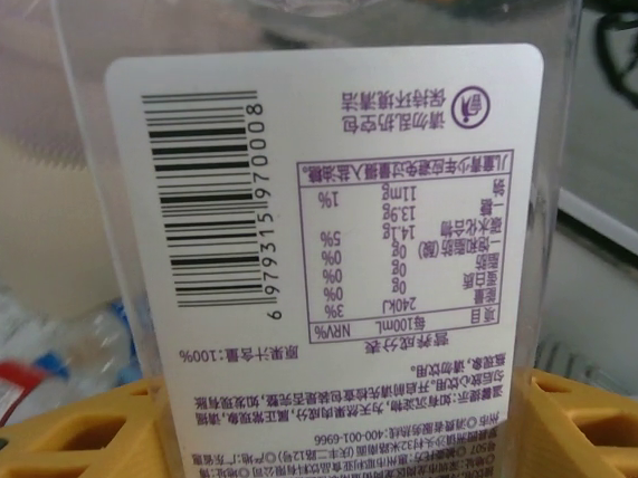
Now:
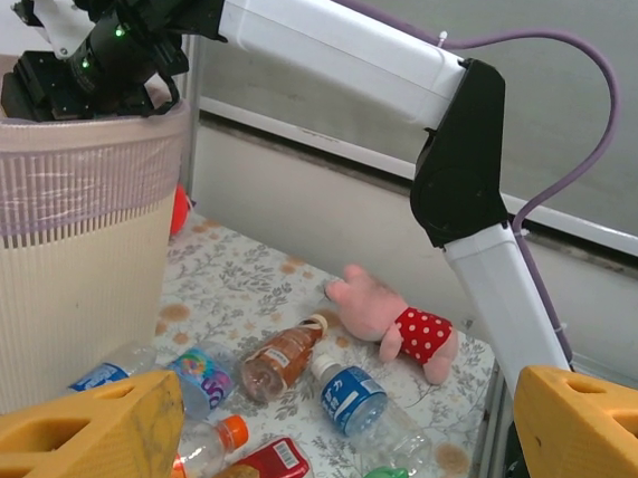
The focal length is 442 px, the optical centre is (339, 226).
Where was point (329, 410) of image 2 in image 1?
hidden
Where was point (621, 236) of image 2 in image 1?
out of view
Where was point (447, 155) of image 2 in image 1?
moved
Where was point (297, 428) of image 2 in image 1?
hidden
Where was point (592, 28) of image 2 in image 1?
out of view
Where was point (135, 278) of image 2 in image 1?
hidden
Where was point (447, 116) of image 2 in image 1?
moved
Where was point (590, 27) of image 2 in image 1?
out of view
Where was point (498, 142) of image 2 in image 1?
moved
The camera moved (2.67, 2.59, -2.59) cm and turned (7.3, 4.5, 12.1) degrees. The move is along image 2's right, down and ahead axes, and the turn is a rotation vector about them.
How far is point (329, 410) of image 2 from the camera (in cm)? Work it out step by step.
Match in image 1: hidden, so can't triangulate
Depth: about 48.2 cm
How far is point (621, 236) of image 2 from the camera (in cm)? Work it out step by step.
Match in image 1: out of view, so can't triangulate
Depth: about 68.2 cm
